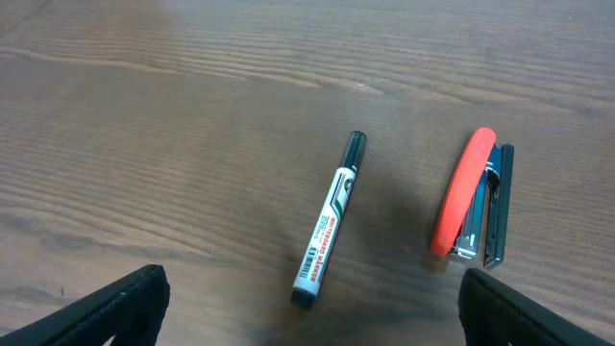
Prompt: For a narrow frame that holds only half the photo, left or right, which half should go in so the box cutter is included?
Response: right

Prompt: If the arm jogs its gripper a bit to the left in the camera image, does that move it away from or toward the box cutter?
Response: away from

